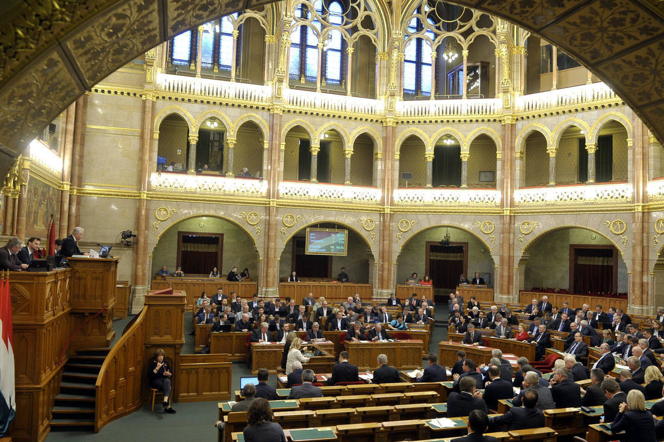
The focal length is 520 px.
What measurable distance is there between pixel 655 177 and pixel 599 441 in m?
14.7

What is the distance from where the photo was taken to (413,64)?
82.5 feet

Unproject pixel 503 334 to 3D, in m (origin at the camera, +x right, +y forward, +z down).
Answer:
(4.98, 14.91, 3.30)

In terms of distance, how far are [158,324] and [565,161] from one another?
18.8 m

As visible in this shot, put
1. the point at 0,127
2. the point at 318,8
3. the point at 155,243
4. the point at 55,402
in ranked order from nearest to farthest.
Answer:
1. the point at 0,127
2. the point at 55,402
3. the point at 155,243
4. the point at 318,8

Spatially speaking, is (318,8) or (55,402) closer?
(55,402)

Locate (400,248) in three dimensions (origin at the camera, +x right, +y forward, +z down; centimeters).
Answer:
(295, 2206, 118)

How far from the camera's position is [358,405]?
818 cm

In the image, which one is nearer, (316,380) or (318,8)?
(316,380)

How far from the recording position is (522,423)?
6.50m

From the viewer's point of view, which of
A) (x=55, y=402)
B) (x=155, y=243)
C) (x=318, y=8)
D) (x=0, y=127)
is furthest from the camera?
(x=318, y=8)

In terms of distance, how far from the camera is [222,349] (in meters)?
13.9

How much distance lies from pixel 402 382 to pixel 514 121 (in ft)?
49.5

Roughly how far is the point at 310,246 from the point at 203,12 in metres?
18.9

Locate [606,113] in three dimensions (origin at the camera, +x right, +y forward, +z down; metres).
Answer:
(10.29, 19.23, -4.04)

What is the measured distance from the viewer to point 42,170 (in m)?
15.2

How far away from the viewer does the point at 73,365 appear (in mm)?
10620

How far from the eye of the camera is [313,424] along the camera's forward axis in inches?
283

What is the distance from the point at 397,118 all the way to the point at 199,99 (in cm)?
832

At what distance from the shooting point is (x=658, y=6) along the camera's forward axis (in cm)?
328

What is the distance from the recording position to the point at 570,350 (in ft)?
40.8

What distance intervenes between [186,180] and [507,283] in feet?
44.3

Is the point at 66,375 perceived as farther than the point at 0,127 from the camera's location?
Yes
